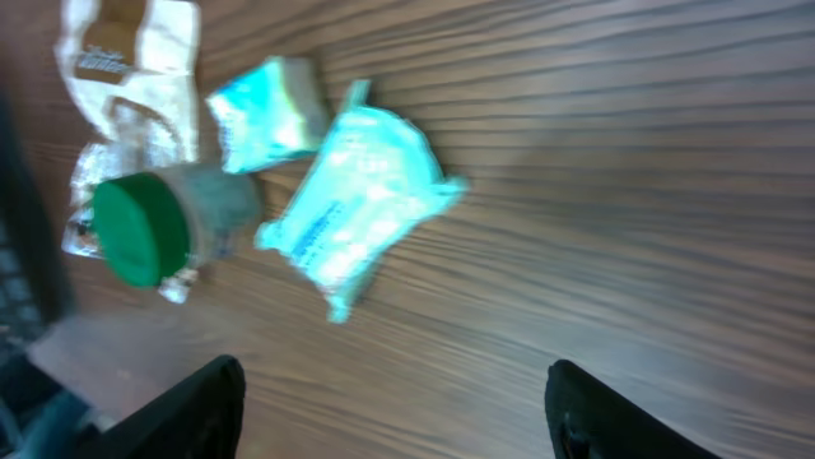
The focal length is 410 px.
Along the gripper's pointing direction, the green packet seen at (375, 189) lies ahead of the fingertips by 13 cm.
Relative to the gripper, the green packet seen at (375, 189) is on the left.
